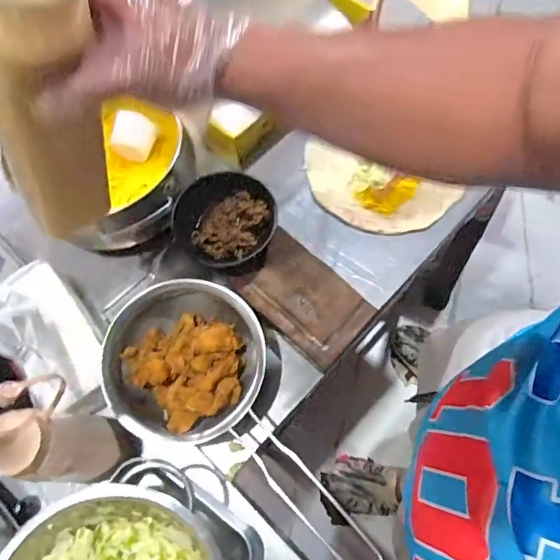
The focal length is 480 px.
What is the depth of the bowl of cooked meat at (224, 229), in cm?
68.9
